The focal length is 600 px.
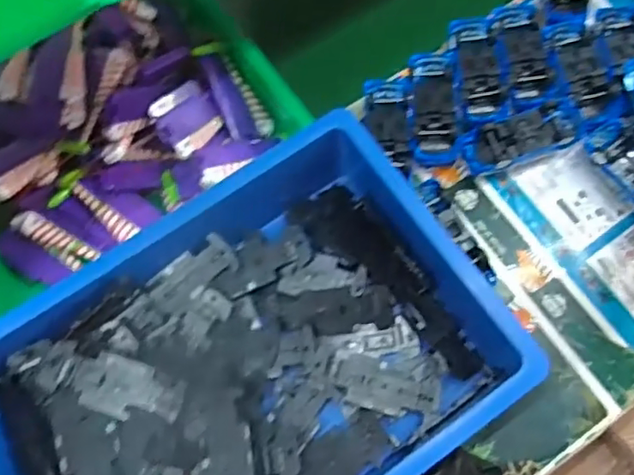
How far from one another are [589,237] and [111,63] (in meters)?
0.55

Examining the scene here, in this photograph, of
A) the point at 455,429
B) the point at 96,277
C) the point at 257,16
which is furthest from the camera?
the point at 257,16

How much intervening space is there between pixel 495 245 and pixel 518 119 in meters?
0.14

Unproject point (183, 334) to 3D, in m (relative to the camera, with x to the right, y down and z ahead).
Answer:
(-0.129, 0.094, 0.600)

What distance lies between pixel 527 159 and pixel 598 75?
0.13 m

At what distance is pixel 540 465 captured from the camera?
22.46 inches

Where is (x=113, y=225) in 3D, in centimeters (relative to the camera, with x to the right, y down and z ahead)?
(-21.3, -1.3, 65.3)

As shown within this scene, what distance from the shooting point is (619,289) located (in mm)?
613

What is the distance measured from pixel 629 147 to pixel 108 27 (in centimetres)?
58.8

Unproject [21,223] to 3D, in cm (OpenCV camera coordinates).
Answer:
(-31.2, -1.6, 66.2)

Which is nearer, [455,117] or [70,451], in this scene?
[70,451]

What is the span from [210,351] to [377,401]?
17.0cm

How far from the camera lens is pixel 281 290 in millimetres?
626

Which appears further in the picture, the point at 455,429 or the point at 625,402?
the point at 625,402

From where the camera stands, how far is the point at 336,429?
0.59 metres

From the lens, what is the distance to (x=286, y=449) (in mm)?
558

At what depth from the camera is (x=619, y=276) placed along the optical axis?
619 millimetres

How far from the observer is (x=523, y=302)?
0.62 m

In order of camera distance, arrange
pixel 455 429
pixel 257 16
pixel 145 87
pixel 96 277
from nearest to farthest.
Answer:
pixel 455 429 < pixel 96 277 < pixel 145 87 < pixel 257 16

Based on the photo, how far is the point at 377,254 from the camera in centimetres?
62.1

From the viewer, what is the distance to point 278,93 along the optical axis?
665 millimetres

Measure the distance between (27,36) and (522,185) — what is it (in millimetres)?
513

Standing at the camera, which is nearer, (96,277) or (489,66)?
(96,277)
